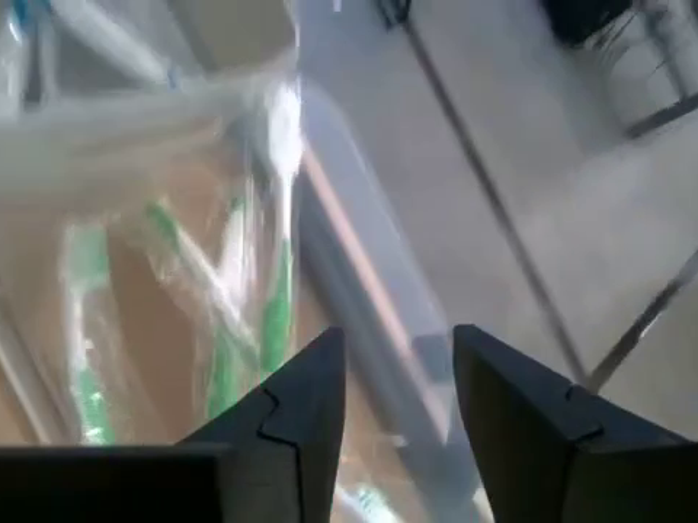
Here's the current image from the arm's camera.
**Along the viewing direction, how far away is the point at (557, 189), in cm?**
About 196.5 centimetres.

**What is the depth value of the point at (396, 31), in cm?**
The camera is 165.3 centimetres from the point at (396, 31).

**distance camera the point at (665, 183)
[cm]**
The depth is 254.8 centimetres.

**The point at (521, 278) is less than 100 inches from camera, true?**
yes

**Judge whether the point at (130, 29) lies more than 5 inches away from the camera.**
yes

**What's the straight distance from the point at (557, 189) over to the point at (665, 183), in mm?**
About 1063 millimetres apart.

